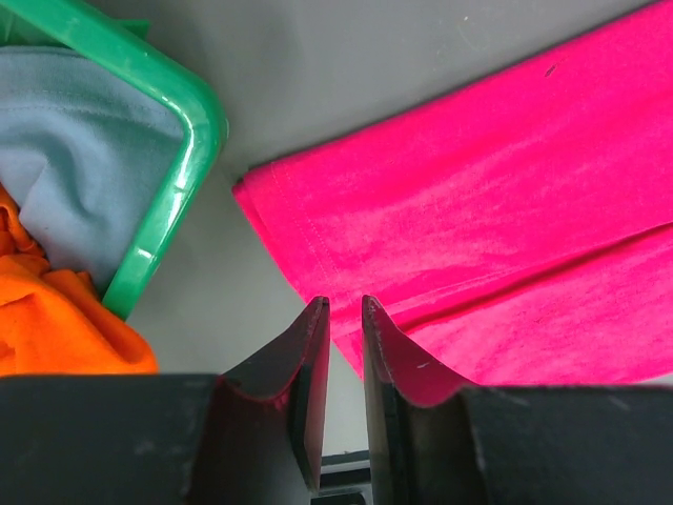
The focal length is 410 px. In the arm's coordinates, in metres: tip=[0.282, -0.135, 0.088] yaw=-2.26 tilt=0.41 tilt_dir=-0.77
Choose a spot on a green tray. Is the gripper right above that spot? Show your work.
Green tray: pixel (68, 21)
Spot straight below the gripper: (341, 228)
Offset right in the picture ≈ -0.076 m
Offset up in the picture ≈ 0.093 m
Picture right, in the arm's axes = (cos(yaw), sin(yaw)) = (cos(-2.26), sin(-2.26)) = (-0.636, -0.772)
Picture up, in the arm's axes = (-sin(yaw), cos(yaw)) = (0.772, -0.636)
Move = offset right × picture right + offset up × picture up = -0.076 × (-0.636, -0.772) + 0.093 × (0.772, -0.636) = (0.120, 0.000) m
Goal = tip + move = (0.282, -0.135) + (0.120, 0.000) = (0.402, -0.135) m
Length of the move = √(0.120² + 0.000²) = 0.120 m
Lined up (within 0.02 m)? 0.120 ≥ 0.02, so no
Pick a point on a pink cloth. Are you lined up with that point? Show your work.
Pink cloth: pixel (501, 213)
Spot straight below the gripper: (341, 228)
Offset right in the picture ≈ 0.082 m
Offset up in the picture ≈ 0.007 m
Picture right, in the arm's axes = (cos(yaw), sin(yaw)) = (cos(-2.26), sin(-2.26)) = (-0.636, -0.772)
Picture up, in the arm's axes = (-sin(yaw), cos(yaw)) = (0.772, -0.636)
Move = offset right × picture right + offset up × picture up = 0.082 × (-0.636, -0.772) + 0.007 × (0.772, -0.636) = (-0.047, -0.068) m
Goal = tip + move = (0.282, -0.135) + (-0.047, -0.068) = (0.235, -0.203) m
Length of the move = √((-0.047)² + (-0.068)²) = 0.083 m
Lined up (within 0.02 m)? 0.083 ≥ 0.02, so no
